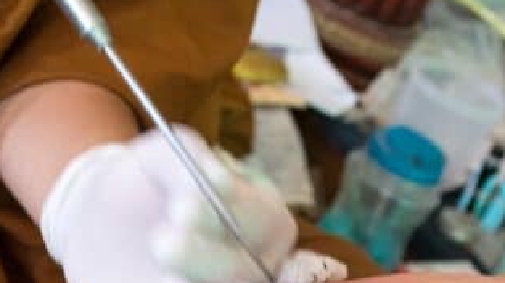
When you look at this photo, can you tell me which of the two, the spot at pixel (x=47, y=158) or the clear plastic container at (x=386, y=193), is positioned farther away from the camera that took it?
Looks like the clear plastic container at (x=386, y=193).
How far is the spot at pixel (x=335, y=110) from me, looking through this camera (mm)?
Close to 1052 mm.
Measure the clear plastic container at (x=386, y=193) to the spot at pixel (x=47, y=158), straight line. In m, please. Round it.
About 0.51 m, straight-line.
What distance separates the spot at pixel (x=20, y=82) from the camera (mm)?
The depth is 577 mm.
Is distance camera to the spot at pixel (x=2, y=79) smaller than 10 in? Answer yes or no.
No.
